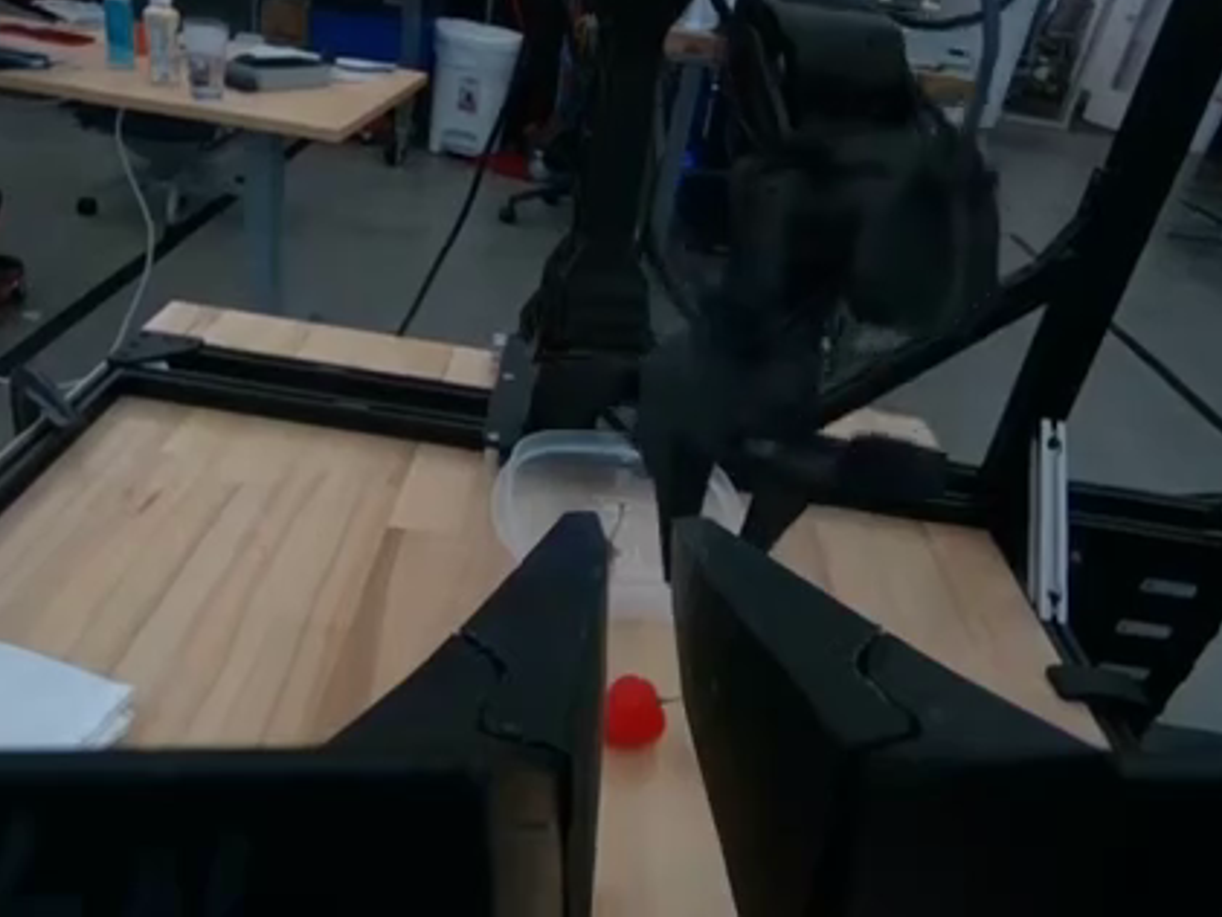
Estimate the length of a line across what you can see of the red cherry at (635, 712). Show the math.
Real span ≈ 3.9 cm
Edge pixels: (635, 674), (635, 747)
Span in the image = 747 - 674 = 73 px
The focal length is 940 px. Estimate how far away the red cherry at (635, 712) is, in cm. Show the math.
Depth = focal length * real span / span in the image = 940 * 3.9 / 73 = 50.2 cm
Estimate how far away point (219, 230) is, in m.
3.365
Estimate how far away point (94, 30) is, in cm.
228.3
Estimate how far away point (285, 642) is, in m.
0.551
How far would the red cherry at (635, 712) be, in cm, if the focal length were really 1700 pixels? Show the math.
Depth = focal length * real span / span in the image = 1700 * 3.9 / 73 = 90.8 cm
